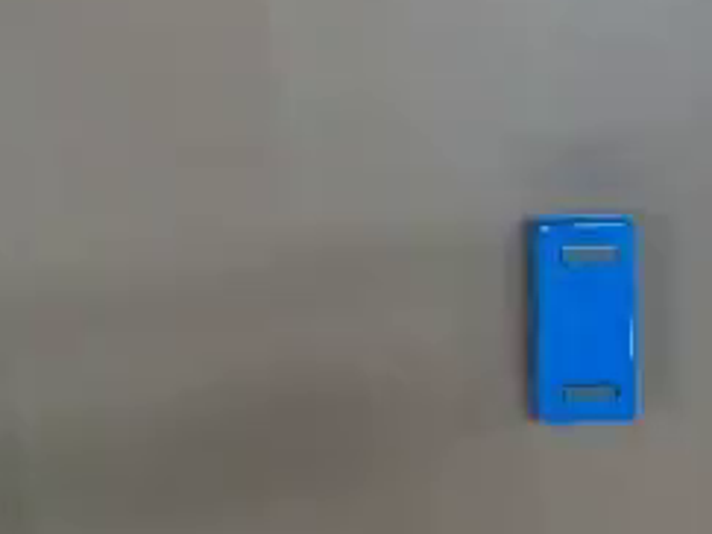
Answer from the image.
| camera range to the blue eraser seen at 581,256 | 589 millimetres |
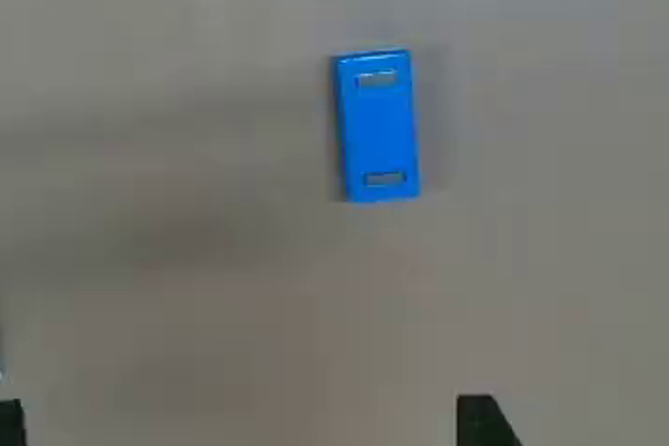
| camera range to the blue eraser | 517 millimetres |
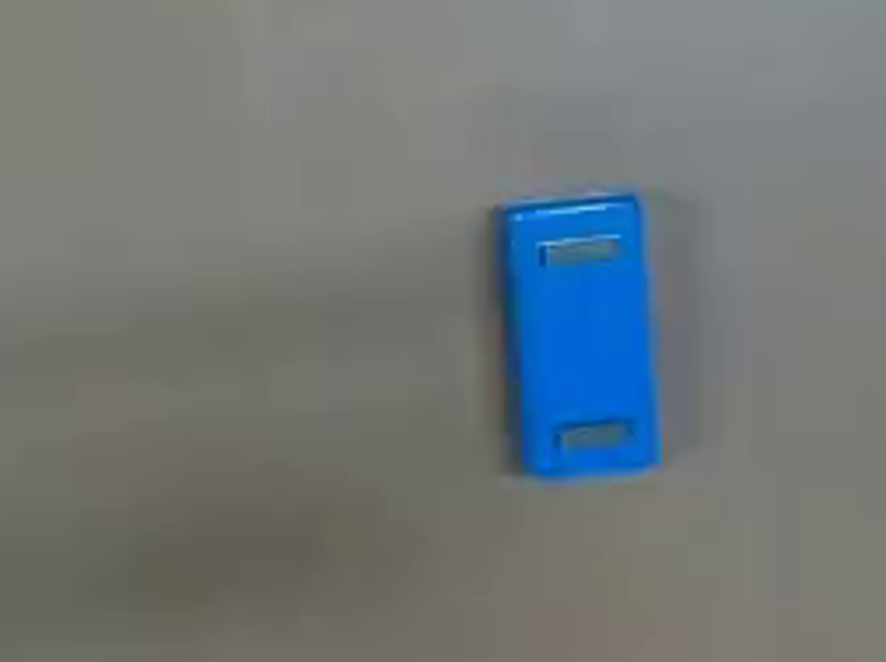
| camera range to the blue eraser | 514 millimetres |
